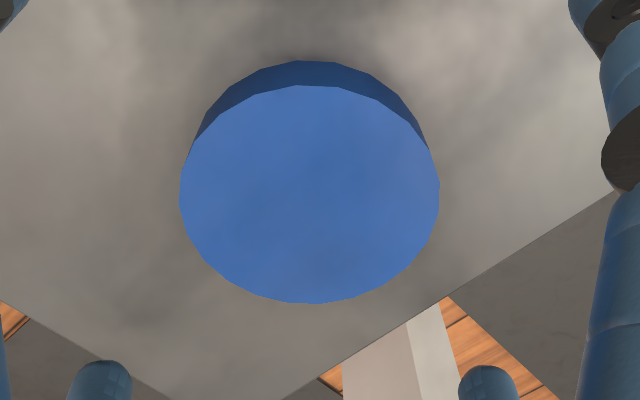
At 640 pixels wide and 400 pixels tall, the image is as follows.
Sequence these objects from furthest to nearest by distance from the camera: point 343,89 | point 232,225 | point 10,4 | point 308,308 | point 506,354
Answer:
1. point 506,354
2. point 308,308
3. point 232,225
4. point 343,89
5. point 10,4

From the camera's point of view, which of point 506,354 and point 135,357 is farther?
point 506,354

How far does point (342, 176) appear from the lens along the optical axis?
13.8 cm

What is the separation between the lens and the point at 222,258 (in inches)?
5.99

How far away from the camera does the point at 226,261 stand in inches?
6.01

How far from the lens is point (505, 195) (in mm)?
164

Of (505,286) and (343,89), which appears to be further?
(505,286)

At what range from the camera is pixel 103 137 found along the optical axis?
150 millimetres

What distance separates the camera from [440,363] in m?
0.728

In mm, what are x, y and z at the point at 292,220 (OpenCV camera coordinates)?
(-8, 6, 145)

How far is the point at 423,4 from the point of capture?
13.2 cm

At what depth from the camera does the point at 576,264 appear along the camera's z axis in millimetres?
1278

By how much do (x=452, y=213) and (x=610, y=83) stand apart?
9.0 centimetres

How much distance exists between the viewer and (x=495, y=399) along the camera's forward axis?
15.7 cm

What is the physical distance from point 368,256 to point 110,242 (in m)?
0.083

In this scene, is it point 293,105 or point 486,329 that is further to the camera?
point 486,329

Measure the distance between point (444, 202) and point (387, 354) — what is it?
1.919ft

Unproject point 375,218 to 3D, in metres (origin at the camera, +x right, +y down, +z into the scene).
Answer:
(0.015, 0.005, 0.146)

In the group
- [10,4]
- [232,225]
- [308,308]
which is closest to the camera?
[10,4]

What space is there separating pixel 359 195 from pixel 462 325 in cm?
135.1

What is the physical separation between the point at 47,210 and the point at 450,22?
0.129m

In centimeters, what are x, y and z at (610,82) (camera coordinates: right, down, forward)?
(4.3, -1.8, 8.0)

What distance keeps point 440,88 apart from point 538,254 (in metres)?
1.225
